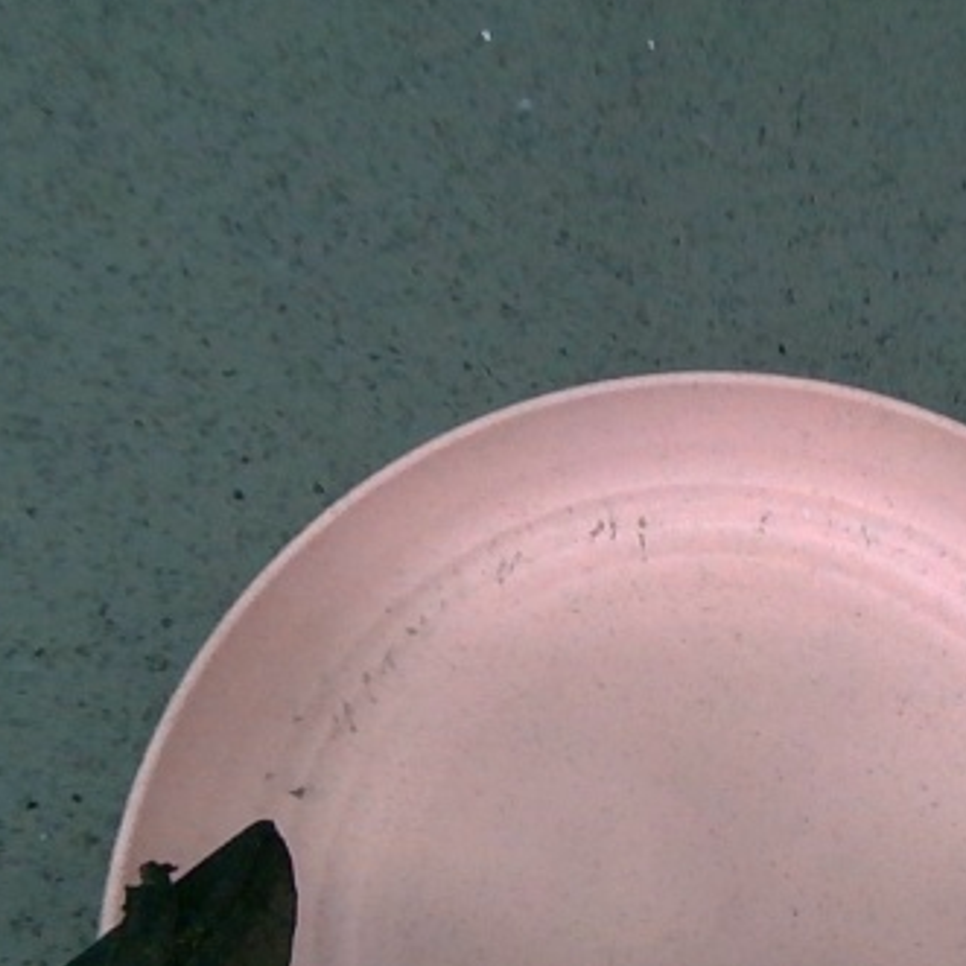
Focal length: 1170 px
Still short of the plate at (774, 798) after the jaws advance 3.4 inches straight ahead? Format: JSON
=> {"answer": true}
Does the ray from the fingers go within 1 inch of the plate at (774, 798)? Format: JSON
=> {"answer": false}
